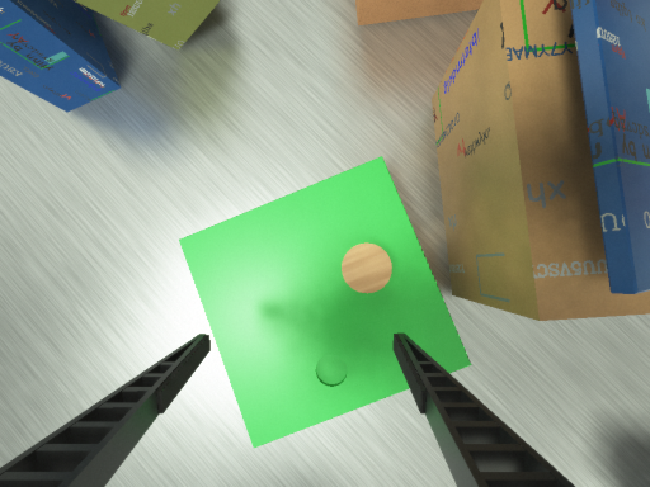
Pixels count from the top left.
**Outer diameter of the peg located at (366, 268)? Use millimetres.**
25

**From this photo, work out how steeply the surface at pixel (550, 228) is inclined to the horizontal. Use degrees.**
0

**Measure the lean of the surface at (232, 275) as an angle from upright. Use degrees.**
90

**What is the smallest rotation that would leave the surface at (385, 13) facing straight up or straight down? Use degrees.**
90

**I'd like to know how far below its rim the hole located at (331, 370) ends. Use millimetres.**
3

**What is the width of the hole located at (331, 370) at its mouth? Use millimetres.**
16

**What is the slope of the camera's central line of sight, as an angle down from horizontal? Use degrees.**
85

